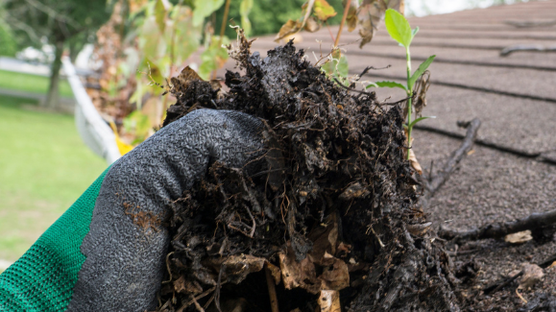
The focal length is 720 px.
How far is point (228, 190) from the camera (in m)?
0.394
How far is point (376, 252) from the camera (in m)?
0.399
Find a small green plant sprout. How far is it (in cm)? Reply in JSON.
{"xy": [412, 78], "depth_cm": 43.8}
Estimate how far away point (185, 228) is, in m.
0.390
